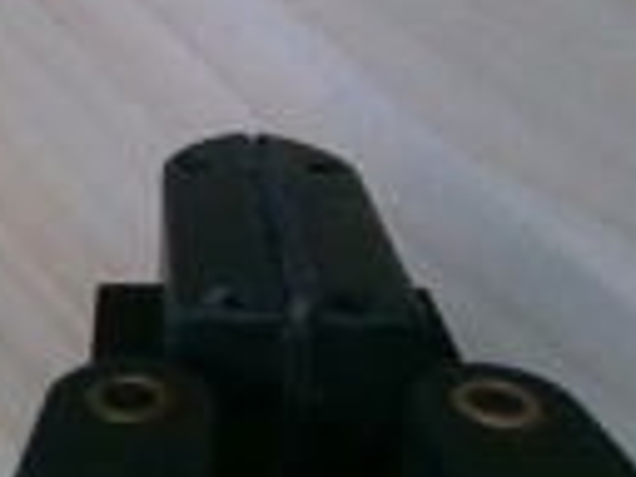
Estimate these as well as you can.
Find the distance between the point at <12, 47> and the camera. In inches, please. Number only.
5.9
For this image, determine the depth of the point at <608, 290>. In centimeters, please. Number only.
13.9
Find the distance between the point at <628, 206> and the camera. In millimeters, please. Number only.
142
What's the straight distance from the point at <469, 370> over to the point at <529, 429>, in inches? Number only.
0.3
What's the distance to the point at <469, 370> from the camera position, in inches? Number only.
3.1
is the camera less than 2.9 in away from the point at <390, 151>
no
